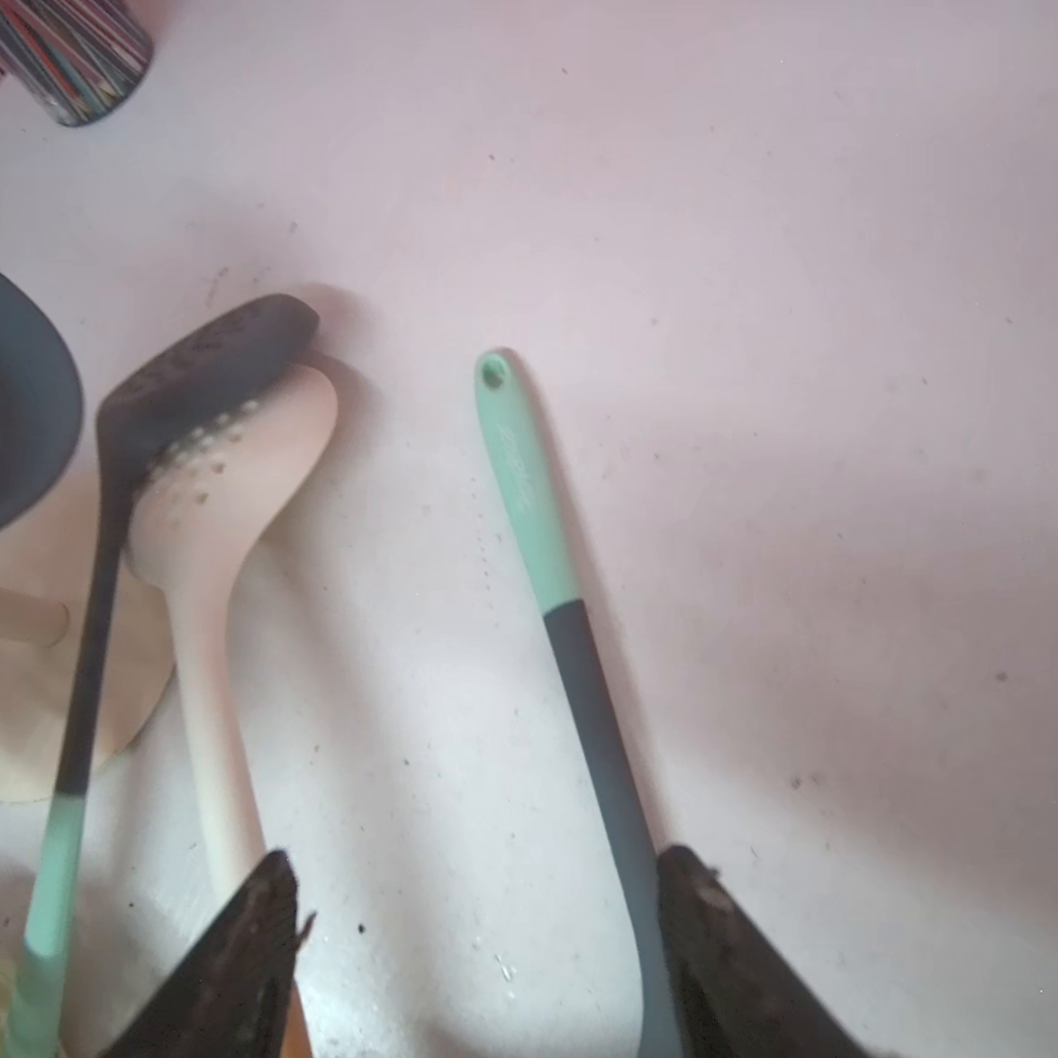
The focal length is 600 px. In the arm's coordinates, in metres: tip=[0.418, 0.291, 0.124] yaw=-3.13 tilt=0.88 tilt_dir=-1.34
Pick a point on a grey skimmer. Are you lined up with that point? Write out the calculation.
Grey skimmer: at (573, 646)
Going straight down, the gripper lands at: (566, 843)
Gap right in the picture ≈ 0.007 m
Gap up in the picture ≈ 0.057 m
Picture right, in the arm's axes = (cos(yaw), sin(yaw)) = (cos(-3.13), sin(-3.13)) = (-1.000, -0.012)
Picture up, in the arm's axes = (-sin(yaw), cos(yaw)) = (0.012, -1.000)
Move = gap right * picture right + gap up * picture up = 0.007 * (-1.000, -0.012) + 0.057 * (0.012, -1.000) = (-0.006, -0.057) m
Goal = tip + move = (0.418, 0.291) + (-0.006, -0.057) = (0.412, 0.234) m
Length of the move = sqrt((-0.006)^2 + (-0.057)^2) = 0.057 m
Lined up (within 0.02 m)? 0.057 >= 0.02, so no
